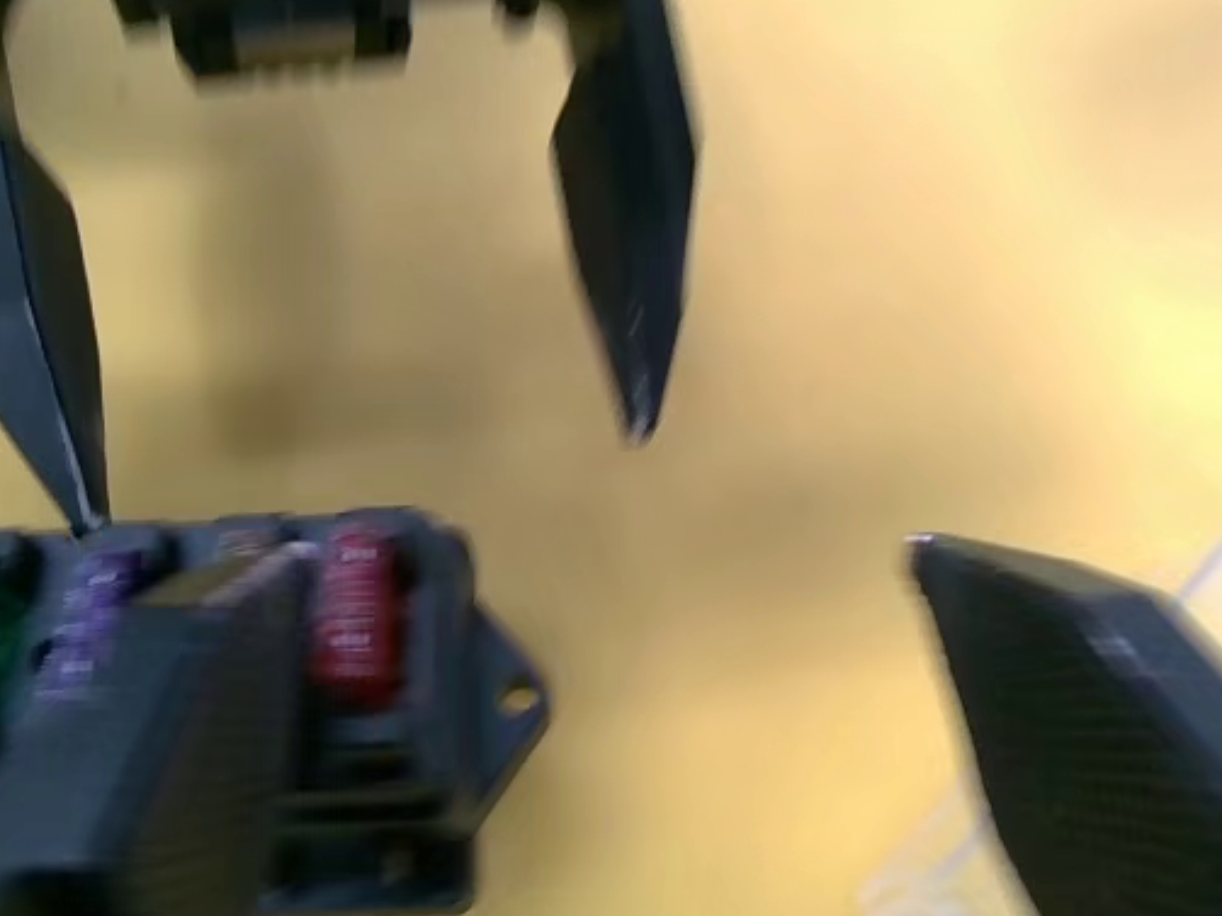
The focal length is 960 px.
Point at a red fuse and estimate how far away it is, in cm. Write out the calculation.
Position in the image: (360, 611)
Endpoints: (357, 526), (357, 708)
Span in pixels = 708 − 526 = 182 px
Real span ≈ 2.2 cm
Depth = focal length × real span ÷ span in pixels = 960 × 2.2 ÷ 182 = 11.6 cm
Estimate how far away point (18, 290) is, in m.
0.115
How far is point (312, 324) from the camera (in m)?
0.175
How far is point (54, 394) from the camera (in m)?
0.116
